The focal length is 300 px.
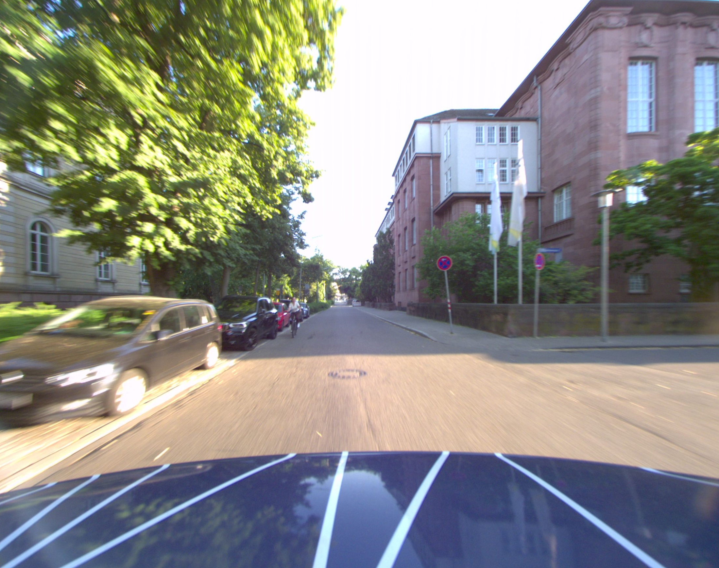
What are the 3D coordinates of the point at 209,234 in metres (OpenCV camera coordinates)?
(-5.41, -1.78, 10.55)

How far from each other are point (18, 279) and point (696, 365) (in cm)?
2948

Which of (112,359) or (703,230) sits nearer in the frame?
(112,359)

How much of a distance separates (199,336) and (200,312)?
68 centimetres

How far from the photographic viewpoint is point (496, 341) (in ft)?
36.1

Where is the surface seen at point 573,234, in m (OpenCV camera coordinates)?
(14.13, -3.21, 20.75)

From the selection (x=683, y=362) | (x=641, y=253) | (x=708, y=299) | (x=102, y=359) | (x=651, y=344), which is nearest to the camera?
(x=102, y=359)

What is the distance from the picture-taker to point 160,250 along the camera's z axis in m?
9.63

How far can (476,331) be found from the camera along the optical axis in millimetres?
13617

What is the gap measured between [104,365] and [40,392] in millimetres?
654

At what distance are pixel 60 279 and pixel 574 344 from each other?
28854 millimetres

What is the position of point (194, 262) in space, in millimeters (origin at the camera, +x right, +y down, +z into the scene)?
(-6520, -846, 11471)

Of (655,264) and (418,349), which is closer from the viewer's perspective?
(418,349)

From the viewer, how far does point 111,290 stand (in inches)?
925

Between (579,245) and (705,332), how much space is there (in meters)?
9.54

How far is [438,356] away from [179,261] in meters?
9.76

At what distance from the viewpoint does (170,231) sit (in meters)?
12.0

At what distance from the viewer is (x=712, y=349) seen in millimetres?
9700

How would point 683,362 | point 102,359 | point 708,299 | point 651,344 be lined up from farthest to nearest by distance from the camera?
point 708,299 > point 651,344 > point 683,362 > point 102,359

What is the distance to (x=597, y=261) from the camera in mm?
18872

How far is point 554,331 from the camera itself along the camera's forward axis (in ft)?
36.6

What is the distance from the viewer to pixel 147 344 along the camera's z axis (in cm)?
450

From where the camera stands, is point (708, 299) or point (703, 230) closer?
point (703, 230)
